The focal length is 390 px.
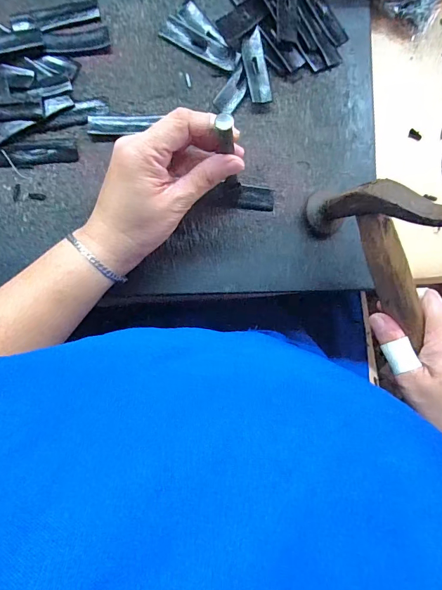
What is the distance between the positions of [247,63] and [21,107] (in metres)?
0.195

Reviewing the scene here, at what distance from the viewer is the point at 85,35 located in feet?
1.099

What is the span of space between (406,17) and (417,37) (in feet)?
0.076

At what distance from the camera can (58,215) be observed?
327 millimetres

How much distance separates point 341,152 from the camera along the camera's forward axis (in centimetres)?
35.6

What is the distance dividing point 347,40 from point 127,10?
201 millimetres

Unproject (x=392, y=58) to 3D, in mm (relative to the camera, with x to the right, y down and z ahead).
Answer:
(173, -240, 393)

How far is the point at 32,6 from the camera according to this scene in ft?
1.085

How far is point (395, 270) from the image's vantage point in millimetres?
292

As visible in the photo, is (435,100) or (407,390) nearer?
(407,390)

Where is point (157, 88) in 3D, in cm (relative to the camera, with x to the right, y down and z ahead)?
(-5.6, -18.2, 34.2)

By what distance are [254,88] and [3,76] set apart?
0.210m

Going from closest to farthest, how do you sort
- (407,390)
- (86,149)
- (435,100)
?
(407,390) → (86,149) → (435,100)

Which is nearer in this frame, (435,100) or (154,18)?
(154,18)

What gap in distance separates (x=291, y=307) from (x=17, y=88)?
32.8cm

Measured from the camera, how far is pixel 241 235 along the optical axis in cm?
34.3

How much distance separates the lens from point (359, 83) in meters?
0.361

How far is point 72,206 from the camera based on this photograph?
32.9 centimetres

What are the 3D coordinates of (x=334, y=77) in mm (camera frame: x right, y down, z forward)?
(104, -200, 357)

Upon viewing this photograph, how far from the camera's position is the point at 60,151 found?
12.95 inches

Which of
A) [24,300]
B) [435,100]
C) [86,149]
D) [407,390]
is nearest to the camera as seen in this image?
[24,300]

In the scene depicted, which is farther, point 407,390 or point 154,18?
point 154,18
